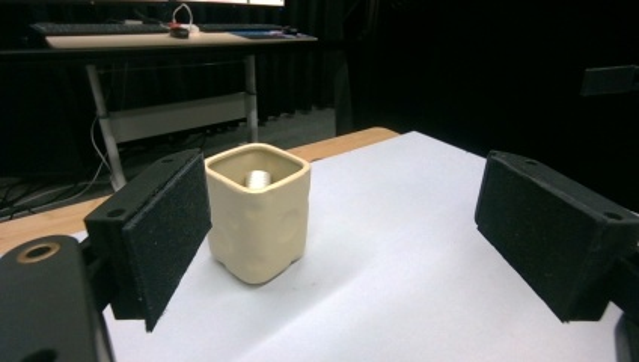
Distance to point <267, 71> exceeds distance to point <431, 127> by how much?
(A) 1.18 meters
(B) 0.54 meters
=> A
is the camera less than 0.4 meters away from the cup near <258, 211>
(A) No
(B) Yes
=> B
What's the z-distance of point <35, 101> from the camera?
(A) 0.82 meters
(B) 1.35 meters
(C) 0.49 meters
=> B
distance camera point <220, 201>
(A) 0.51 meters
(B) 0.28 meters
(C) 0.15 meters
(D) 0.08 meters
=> B
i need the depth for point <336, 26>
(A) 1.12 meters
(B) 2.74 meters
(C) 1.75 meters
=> B
